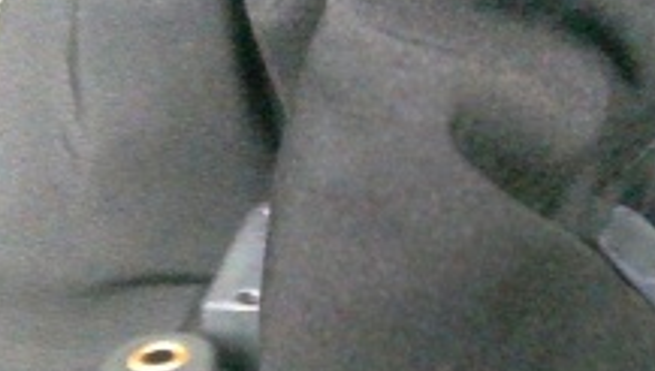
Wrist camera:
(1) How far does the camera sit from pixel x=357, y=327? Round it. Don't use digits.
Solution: Seven centimetres.
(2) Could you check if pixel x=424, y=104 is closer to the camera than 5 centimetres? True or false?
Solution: False.
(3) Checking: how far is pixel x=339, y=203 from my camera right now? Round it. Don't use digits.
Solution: Seven centimetres.
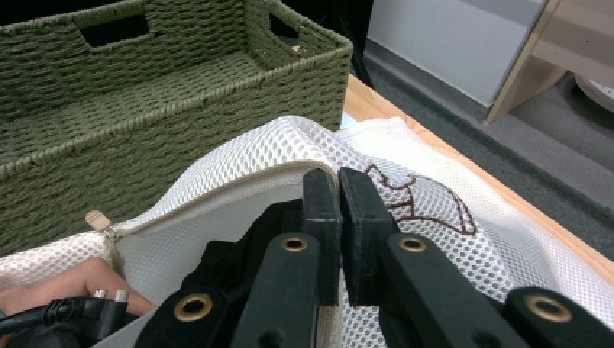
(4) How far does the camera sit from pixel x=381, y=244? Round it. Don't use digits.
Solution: Seven centimetres.
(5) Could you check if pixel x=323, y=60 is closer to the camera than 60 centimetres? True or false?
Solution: True.
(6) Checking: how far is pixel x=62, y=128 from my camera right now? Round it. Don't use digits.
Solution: Forty-one centimetres.
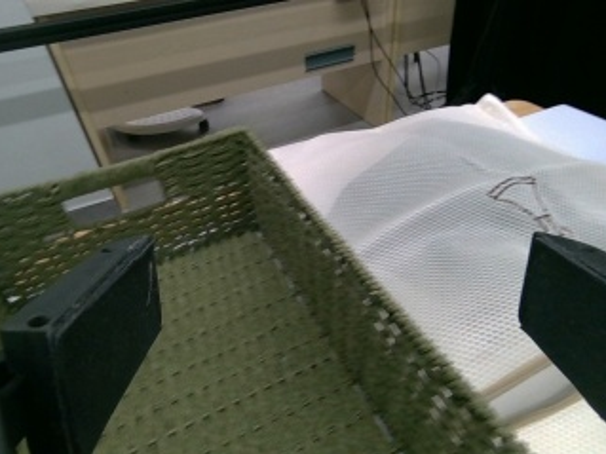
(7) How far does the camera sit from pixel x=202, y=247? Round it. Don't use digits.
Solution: Forty-three centimetres.
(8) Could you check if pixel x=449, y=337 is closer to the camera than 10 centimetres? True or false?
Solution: False.
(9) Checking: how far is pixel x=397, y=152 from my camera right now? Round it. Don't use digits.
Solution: Forty-four centimetres.
